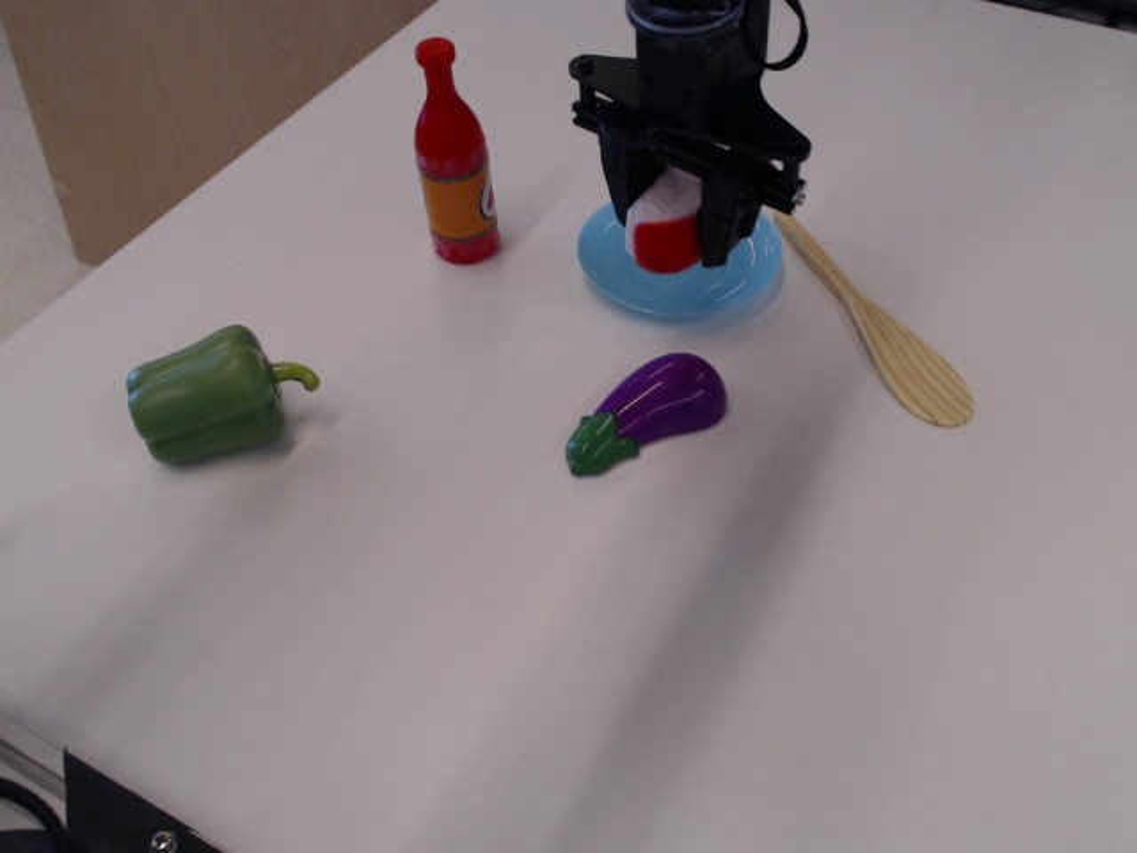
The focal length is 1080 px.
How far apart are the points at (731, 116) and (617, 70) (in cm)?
5.1
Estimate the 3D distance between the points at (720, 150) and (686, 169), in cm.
1.5
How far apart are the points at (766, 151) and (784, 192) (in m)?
0.020
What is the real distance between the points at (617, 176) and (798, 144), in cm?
7.9
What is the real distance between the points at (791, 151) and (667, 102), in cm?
4.8
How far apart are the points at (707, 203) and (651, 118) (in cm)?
3.8
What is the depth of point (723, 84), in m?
0.388
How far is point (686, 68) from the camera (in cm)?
37.1
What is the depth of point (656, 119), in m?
0.396
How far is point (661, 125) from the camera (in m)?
0.395
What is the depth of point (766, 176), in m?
0.401
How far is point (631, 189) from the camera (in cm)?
44.1
